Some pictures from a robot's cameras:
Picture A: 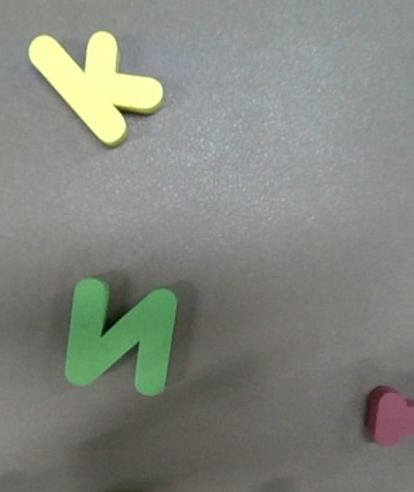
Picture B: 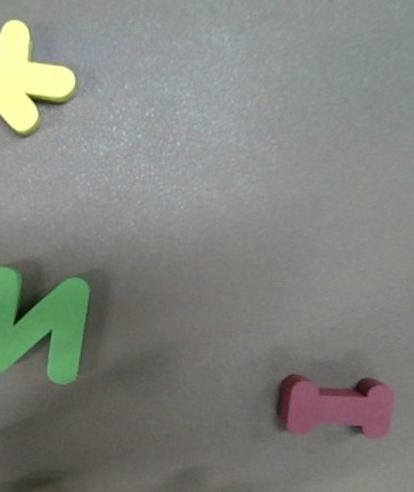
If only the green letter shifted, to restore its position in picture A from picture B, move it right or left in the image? right
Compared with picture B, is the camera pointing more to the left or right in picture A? left
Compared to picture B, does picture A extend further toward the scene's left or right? left
